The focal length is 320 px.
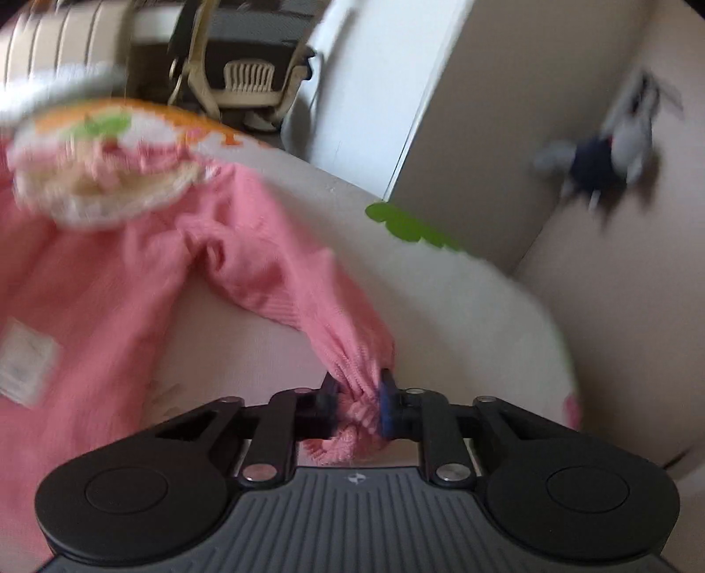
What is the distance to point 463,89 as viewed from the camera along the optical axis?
1.798ft

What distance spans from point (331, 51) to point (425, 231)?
119.6 centimetres

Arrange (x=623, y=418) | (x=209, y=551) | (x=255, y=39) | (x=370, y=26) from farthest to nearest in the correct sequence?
(x=255, y=39)
(x=370, y=26)
(x=623, y=418)
(x=209, y=551)

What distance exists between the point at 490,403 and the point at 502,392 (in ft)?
0.506

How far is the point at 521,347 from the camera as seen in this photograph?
0.259 meters

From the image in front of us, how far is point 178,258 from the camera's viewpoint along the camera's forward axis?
0.170m

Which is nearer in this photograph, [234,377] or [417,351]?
[234,377]

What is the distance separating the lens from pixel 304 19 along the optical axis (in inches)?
33.81

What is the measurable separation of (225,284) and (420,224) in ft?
0.762

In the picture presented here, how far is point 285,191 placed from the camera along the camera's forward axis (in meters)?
0.314

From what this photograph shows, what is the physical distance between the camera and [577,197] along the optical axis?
746mm

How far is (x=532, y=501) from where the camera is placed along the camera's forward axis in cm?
4.4

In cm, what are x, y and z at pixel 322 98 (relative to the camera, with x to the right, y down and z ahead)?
(-13.9, -80.2, 114.8)

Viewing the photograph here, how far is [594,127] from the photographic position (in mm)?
681

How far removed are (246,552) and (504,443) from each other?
0.057 metres

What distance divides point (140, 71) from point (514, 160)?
5.892ft

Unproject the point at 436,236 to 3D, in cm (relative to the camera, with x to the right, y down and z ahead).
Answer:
(8.5, -6.4, 33.9)

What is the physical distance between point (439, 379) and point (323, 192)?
22.4 centimetres

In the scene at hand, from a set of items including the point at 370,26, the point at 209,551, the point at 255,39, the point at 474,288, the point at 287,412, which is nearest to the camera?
the point at 209,551

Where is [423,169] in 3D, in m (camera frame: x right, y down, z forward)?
(0.145, -0.280, 0.670)

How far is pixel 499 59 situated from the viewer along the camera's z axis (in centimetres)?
50.4

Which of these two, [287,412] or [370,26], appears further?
[370,26]

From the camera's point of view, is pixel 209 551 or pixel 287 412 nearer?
pixel 209 551
